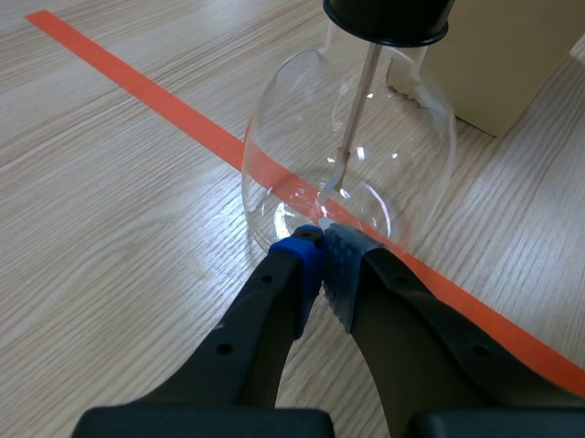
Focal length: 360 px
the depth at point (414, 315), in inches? approx. 3.1 inches
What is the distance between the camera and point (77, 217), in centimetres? approx. 19.4 centimetres
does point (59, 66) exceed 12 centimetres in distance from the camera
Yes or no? yes
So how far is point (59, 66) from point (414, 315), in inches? approx. 12.2 inches
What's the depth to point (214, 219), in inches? approx. 7.9 inches
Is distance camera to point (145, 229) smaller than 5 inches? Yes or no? no
